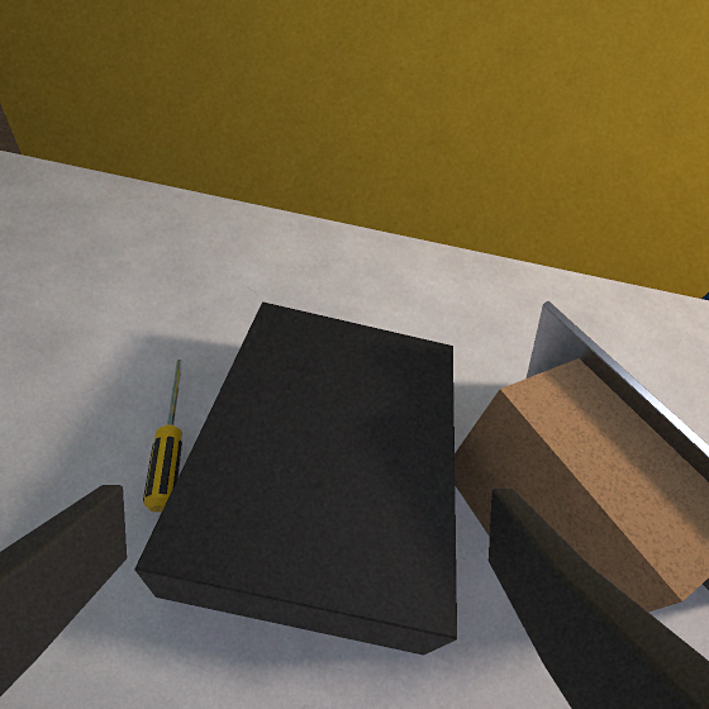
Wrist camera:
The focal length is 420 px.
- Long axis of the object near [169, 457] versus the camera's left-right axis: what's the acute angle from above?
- about 81°
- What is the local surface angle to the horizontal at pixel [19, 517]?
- about 0°
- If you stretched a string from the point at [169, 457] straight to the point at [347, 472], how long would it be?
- about 0.101 m
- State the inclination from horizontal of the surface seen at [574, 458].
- about 0°
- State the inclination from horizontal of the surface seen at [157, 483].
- about 6°
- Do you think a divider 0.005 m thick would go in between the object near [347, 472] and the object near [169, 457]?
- yes
